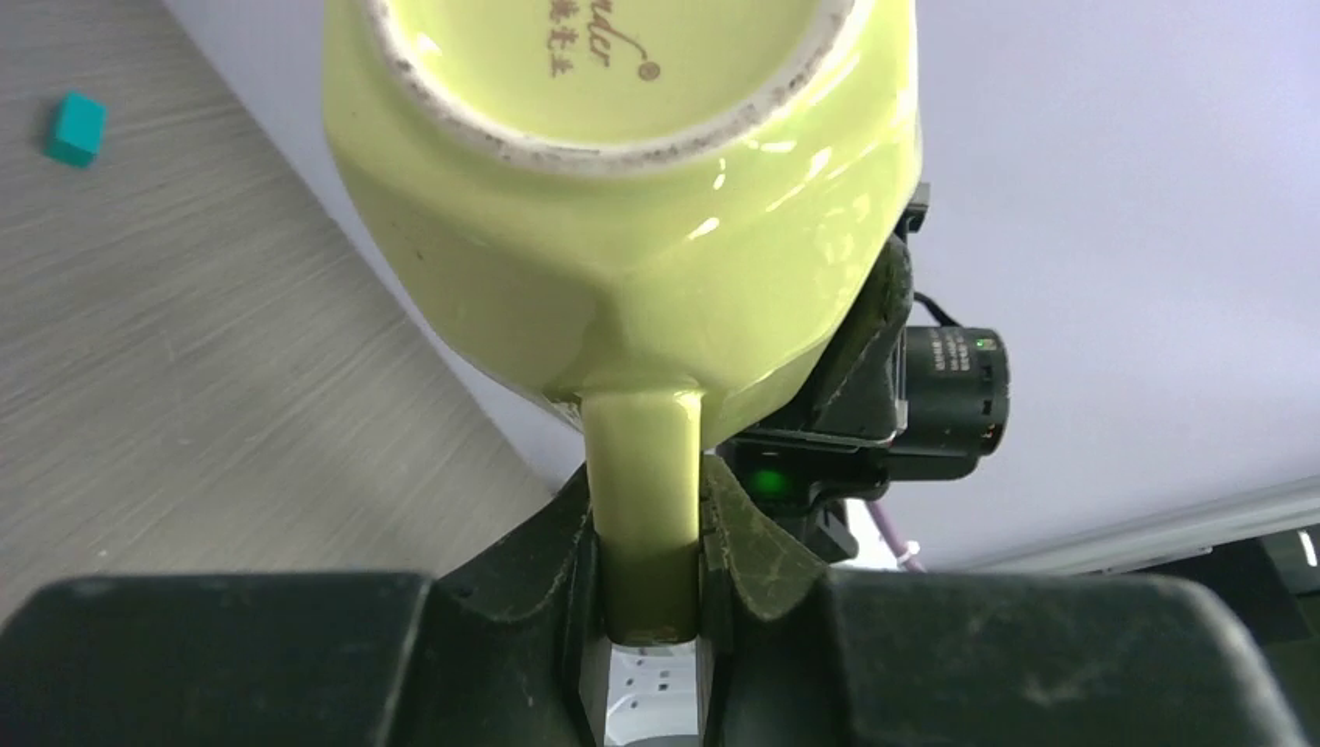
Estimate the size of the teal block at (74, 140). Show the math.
True size: about 5.6 cm
Edges: (67, 164), (87, 98)
Size in the image = sqrt((87 - 67)^2 + (164 - 98)^2) = 69 px
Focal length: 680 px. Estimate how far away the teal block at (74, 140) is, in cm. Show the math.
Distance = focal length * true size / size in the image = 680 * 5.6 / 69 = 55.2 cm
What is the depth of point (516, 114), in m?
0.067
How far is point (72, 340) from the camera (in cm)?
47.8
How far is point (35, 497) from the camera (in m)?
0.429
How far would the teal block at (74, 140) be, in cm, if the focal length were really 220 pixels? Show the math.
Distance = focal length * true size / size in the image = 220 * 5.6 / 69 = 17.9 cm
